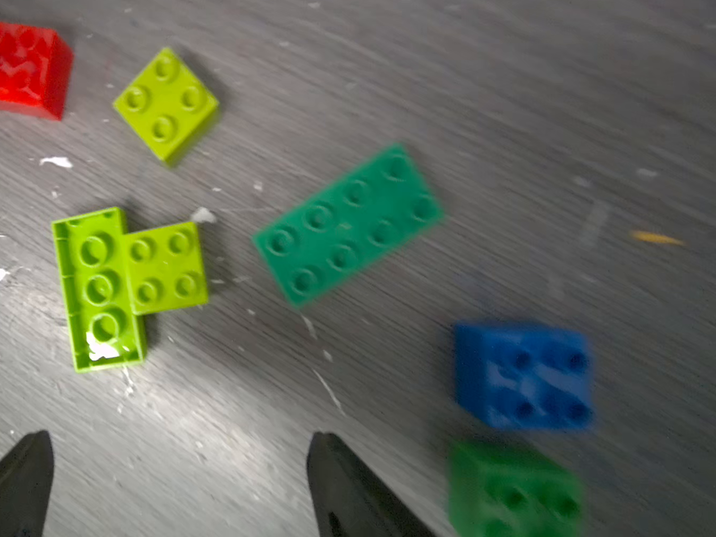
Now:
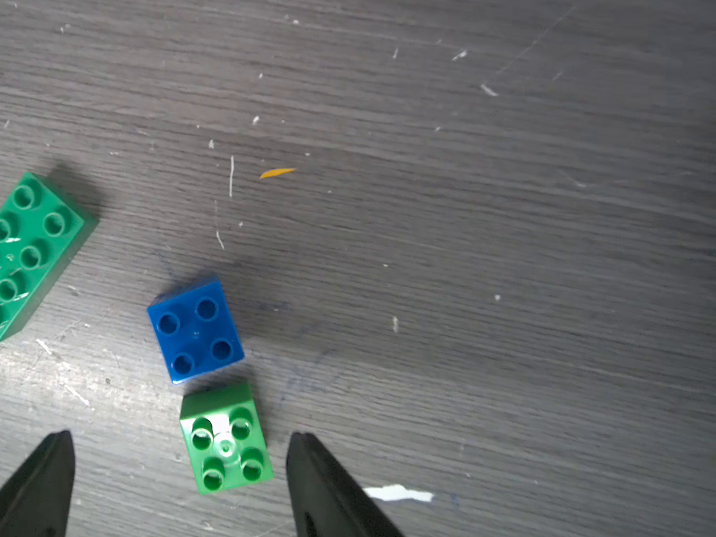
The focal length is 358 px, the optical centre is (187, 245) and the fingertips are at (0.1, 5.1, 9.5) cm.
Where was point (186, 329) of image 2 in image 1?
[542, 374]
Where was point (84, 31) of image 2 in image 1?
[474, 17]
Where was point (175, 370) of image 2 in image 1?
[514, 414]
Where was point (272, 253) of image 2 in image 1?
[614, 322]
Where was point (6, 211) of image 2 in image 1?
[366, 175]
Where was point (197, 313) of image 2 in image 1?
[561, 361]
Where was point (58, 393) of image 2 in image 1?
[309, 380]
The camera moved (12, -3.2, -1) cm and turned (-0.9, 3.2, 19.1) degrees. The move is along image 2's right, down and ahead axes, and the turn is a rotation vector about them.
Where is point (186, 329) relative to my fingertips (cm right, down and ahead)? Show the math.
In image 1: (542, 374)
Lens distortion: small
Corrected for the turn = (542, 374) rotated by (0.9, -3.2, -19.1) degrees = (524, 248)
Disparity in x = 524 − 186 = 338 px
Pixels from centre = 524 − 187 = 337 px
Depth = (focal length × move right − pixels from centre × move ahead) ÷ disparity = (358 × 12 − 337 × (-1)) ÷ 338 = (4296 − (-337)) ÷ 338 = 4633 ÷ 338 = 13.7 cm
Right of the camera ≈ 0.0 cm
Down from the camera ≈ 3.0 cm
From the fingertips = (right, down, depth) − fingertips = (0.0, 3.0, 13.7) − (0.1, 5.1, 9.5) = (-0.1, -2.1, 4.2) cm
Would closing now pinch that exact spot? no
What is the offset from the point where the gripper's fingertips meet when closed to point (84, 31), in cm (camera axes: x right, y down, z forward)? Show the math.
In image 1: (474, 17)
Lens distortion: small
Corrected for the turn = (474, 17) rotated by (0.9, -3.2, -19.1) degrees = (359, -59)
Disparity in x = 359 − 84 = 275 px
Pixels from centre = 359 − 187 = 172 px
Depth = (focal length × move right − pixels from centre × move ahead) ÷ disparity = (358 × 12 − 172 × (-1)) ÷ 275 = (4296 − (-172)) ÷ 275 = 4468 ÷ 275 = 16.2 cm
Right of the camera ≈ -4.7 cm
Down from the camera ≈ -9.0 cm
From the fingertips = (right, down, depth) − fingertips = (-4.7, -9.0, 16.2) − (0.1, 5.1, 9.5) = (-4.8, -14.1, 6.7) cm
Would closing now pinch that exact spot? no
